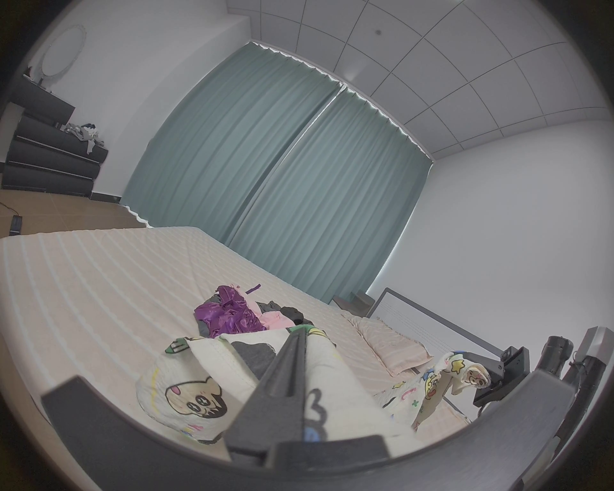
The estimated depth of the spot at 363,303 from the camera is 1.80 m.
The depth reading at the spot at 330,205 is 1.77 m.
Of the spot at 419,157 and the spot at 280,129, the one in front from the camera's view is the spot at 280,129.
